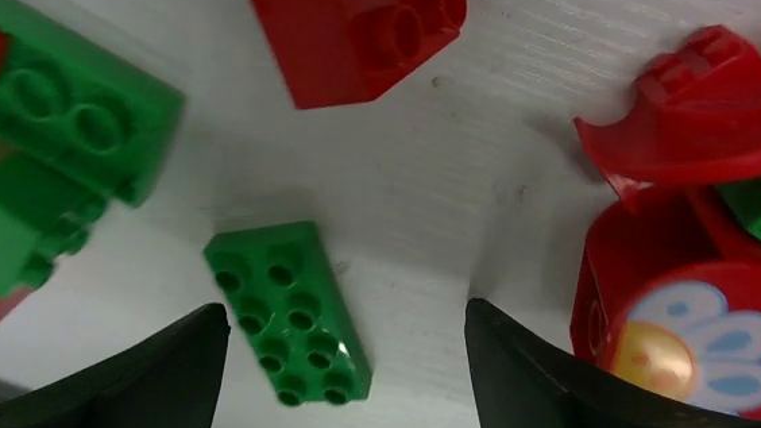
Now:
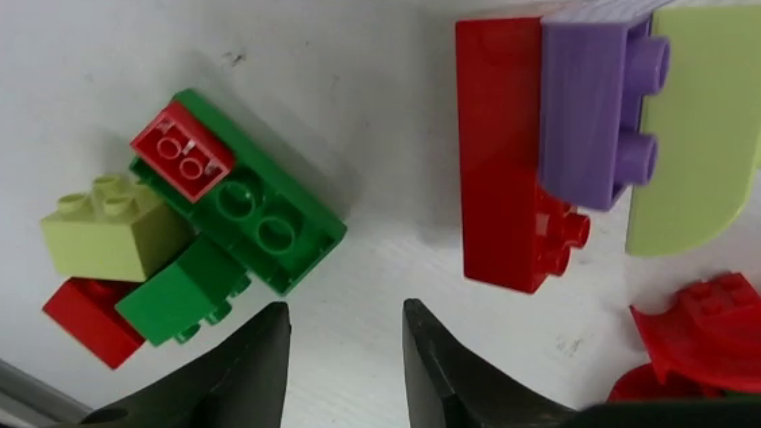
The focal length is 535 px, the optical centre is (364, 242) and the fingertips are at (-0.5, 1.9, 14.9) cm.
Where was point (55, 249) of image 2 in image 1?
out of view
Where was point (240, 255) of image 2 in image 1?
[74, 170]
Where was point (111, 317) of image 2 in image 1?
out of view
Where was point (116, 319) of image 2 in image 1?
out of view
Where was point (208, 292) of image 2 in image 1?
[33, 221]
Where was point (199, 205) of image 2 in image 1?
out of view
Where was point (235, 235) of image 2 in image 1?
[58, 144]
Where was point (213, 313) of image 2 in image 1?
[66, 248]
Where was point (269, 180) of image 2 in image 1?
[65, 58]
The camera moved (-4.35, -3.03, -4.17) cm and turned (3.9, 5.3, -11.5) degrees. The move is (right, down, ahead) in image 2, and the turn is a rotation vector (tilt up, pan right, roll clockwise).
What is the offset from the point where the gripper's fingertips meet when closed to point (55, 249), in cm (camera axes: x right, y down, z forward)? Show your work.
Same point in image 1: out of view, so can't triangulate
Estimated depth ≈ 16.2 cm
Right of the camera = (x - centre x) × depth / focal length = (55 - 364) × 16.2 / 535 = -9.4 cm
Down from the camera = (y - centre y) × depth / focal length = (249 - 242) × 16.2 / 535 = 0.2 cm
Offset = (right, down, depth) - fingertips = (-9.4, 0.2, 16.2) - (-0.5, 1.9, 14.9) = (-8.9, -1.7, 1.3) cm
If I closed now, would that point be between the fingertips? no
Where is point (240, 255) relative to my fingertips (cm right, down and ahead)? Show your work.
Same point in image 1: (74, 170)
Lens distortion: small
Corrected for the turn = (74, 170) rotated by (-3.9, -5.3, 11.5) degrees = (28, 140)
Parallax in x = 28 - 240 = -212 px
Pixels from centre = 28 - 364 = -336 px
Depth = (focal length × move right - pixels from centre × move ahead) / parallax = (535 × (-4.35) - (-336) × (-4.17)) / (-212) = (-2327.25 - 1401.12) / (-212) = -3728.37 / (-212) = 17.6 cm
Right of the camera = (x - centre x) × depth / focal length = (240 - 364) × 17.6 / 535 = -4.1 cm
Down from the camera = (y - centre y) × depth / focal length = (255 - 242) × 17.6 / 535 = 0.4 cm
Offset = (right, down, depth) - fingertips = (-4.1, 0.4, 17.6) - (-0.5, 1.9, 14.9) = (-3.6, -1.5, 2.7) cm
If I closed now, would that point be between the fingertips? no
